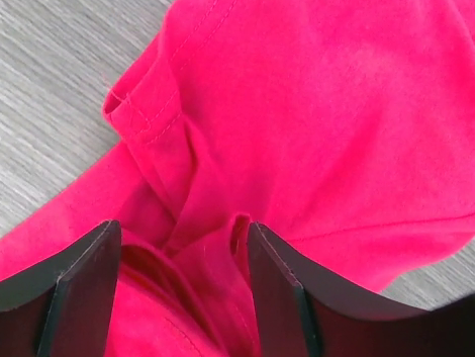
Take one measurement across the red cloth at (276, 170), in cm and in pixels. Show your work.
True span ≈ 15.4 cm
Opposite edges: (141, 58), (401, 273)
Span in the image = √((401 - 141)² + (273 - 58)²) = 337 px
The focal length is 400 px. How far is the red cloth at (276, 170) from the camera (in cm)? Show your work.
Distance = focal length · true span / span in the image = 400 · 15.4 / 337 = 18.3 cm
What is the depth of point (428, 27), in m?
0.178
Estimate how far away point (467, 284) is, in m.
0.211
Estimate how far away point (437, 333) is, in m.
0.042
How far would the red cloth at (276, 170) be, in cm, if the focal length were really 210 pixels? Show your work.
Distance = focal length · true span / span in the image = 210 · 15.4 / 337 = 9.6 cm
